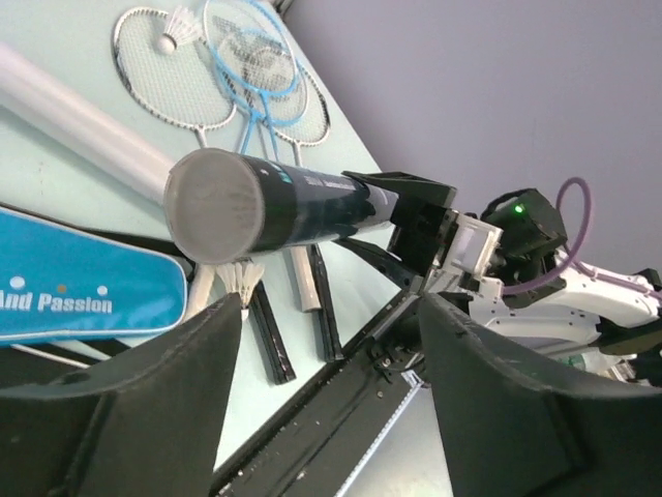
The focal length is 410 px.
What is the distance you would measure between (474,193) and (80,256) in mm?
752

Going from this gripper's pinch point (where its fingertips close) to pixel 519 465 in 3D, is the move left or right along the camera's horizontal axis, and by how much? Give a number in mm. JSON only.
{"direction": "right", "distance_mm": 36}

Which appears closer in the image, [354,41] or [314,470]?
[314,470]

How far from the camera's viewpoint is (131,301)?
46.8cm

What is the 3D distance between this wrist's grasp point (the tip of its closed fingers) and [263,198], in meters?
0.090

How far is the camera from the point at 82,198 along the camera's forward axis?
1.646 feet

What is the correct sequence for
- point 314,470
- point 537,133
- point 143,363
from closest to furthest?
1. point 143,363
2. point 314,470
3. point 537,133

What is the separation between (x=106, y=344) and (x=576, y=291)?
0.567m

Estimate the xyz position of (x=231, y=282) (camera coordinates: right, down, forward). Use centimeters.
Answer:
(-13.9, 4.1, 54.3)

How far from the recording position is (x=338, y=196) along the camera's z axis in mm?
325

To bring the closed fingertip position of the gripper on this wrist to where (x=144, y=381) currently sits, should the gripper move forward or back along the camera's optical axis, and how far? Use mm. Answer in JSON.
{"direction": "back", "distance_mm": 73}

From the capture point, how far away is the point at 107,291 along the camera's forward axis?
1.497 feet

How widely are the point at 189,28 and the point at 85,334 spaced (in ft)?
1.782

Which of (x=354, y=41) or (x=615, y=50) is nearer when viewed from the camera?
(x=615, y=50)

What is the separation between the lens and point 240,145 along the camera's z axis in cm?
69.7

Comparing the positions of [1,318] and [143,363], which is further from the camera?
[1,318]

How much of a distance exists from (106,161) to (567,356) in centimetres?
92.8

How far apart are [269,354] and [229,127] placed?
39.2 centimetres

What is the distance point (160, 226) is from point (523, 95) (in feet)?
2.247

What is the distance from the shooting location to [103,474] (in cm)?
6.7

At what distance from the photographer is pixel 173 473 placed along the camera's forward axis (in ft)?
0.295

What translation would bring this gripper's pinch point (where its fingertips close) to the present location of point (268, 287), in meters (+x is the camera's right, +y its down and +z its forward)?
(-0.099, 0.037, 0.471)

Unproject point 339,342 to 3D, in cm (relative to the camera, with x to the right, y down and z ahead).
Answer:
(0.8, 14.3, 63.7)

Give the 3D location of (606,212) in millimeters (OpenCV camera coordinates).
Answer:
(512, -73, 753)

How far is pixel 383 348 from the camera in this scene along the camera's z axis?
70.5 centimetres

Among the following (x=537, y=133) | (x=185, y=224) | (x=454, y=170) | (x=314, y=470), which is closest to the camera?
(x=185, y=224)

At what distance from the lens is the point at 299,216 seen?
25.8cm
